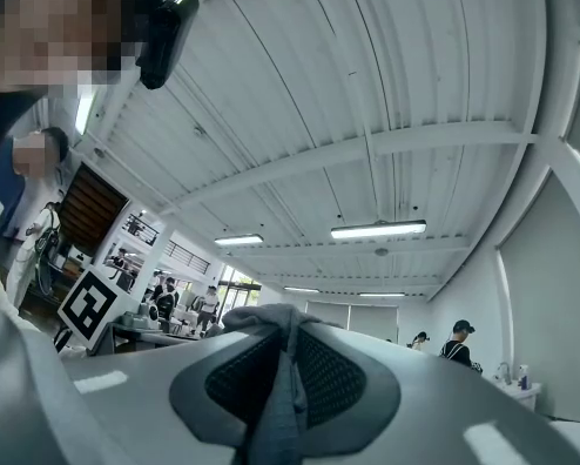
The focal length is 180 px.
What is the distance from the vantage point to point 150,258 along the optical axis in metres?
3.219

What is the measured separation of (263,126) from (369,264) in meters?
3.369

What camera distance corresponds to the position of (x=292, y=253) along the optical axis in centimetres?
363.0

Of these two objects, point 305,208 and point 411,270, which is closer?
point 305,208

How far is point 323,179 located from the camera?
6.652ft

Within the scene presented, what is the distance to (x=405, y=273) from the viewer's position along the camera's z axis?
3.689 m

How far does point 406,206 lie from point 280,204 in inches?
69.12

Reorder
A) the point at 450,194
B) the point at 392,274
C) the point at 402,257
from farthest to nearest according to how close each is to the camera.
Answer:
the point at 392,274 → the point at 402,257 → the point at 450,194

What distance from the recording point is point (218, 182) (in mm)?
2382

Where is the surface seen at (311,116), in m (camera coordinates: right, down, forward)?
(0.192, -1.041, 1.434)

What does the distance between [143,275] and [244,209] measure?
264.0 centimetres

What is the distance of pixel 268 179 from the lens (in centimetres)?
194.2

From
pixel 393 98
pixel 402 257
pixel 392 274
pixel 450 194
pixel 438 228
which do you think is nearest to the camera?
pixel 393 98

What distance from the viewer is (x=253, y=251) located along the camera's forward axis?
13.643 ft

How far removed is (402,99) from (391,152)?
45.0cm

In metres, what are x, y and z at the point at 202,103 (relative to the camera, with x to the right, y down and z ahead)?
(-0.868, -1.283, 1.449)

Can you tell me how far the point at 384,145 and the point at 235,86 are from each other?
138.3cm

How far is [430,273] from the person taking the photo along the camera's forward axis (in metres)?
3.446

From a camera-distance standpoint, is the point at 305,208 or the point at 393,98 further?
the point at 305,208

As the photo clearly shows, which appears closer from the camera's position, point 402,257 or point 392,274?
point 402,257

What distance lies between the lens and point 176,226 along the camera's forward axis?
12.101 ft

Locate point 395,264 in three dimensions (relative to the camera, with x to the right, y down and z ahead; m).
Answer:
(2.267, 0.687, 3.451)

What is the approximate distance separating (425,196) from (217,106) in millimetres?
2504
